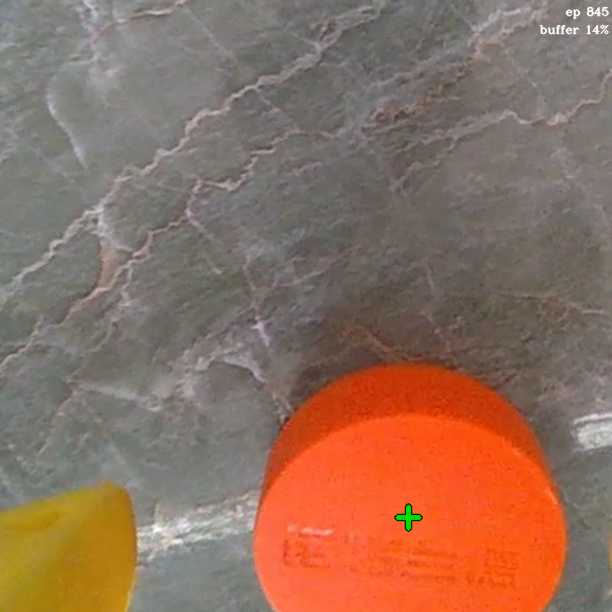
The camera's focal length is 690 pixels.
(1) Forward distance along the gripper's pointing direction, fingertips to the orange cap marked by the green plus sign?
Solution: Around 12 millimeters
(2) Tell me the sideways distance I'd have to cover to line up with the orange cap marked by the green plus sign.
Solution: 5 millimeters right
